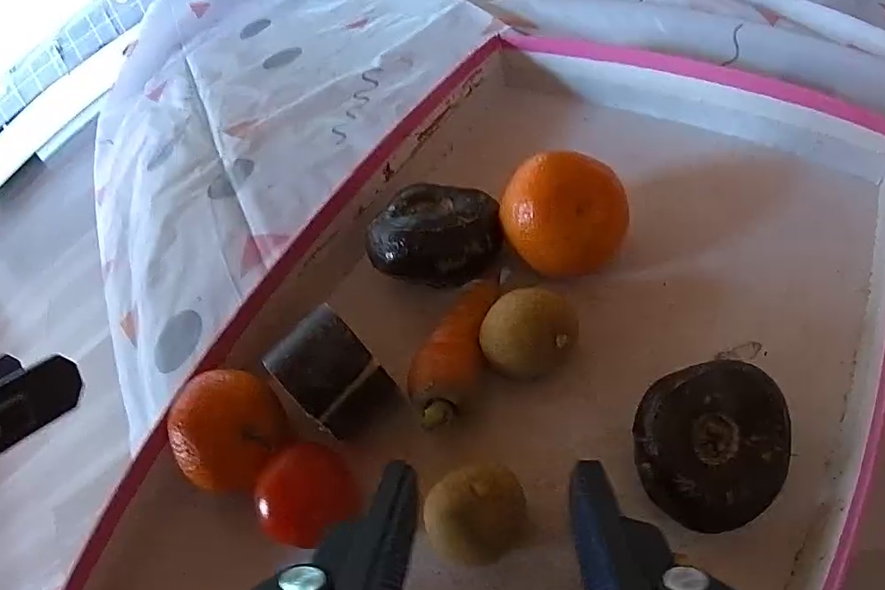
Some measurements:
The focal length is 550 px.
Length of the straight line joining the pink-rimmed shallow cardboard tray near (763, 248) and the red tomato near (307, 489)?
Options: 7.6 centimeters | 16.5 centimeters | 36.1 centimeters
16.5 centimeters
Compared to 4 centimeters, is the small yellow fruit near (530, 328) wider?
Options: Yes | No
No
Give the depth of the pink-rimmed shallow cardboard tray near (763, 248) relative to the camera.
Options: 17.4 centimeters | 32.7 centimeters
17.4 centimeters
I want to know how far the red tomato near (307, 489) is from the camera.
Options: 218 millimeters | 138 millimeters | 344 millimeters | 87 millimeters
138 millimeters
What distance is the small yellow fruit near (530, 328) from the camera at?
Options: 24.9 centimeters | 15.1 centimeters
15.1 centimeters
